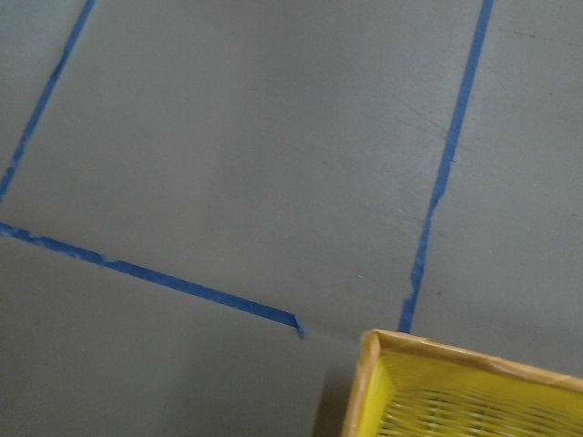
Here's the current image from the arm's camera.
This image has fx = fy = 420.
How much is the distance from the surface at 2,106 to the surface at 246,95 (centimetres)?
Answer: 25.4
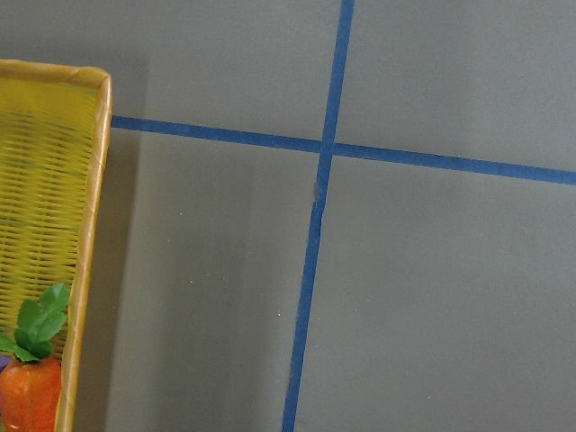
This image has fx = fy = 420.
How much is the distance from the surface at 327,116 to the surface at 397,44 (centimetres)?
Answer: 8.0
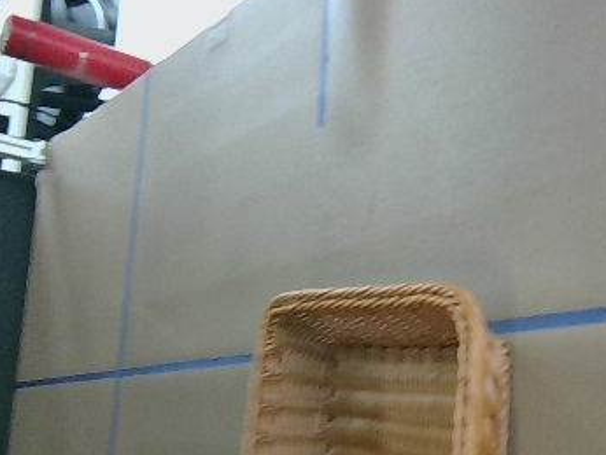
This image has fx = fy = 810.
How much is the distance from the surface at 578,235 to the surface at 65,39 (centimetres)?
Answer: 105.6
